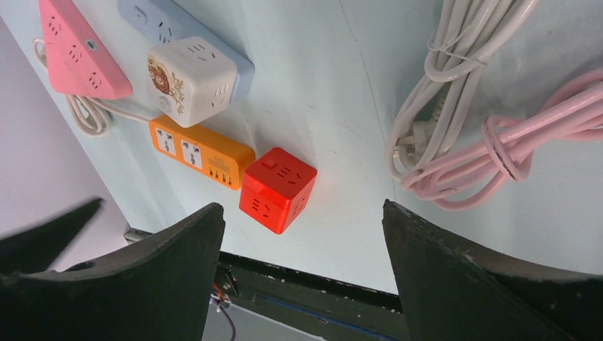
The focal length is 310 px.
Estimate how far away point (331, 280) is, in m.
0.44
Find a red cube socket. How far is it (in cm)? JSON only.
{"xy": [279, 177], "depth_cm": 31.6}
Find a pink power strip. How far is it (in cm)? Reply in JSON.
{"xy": [87, 74], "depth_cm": 42.8}
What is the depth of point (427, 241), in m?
0.10
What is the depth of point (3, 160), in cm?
62.0
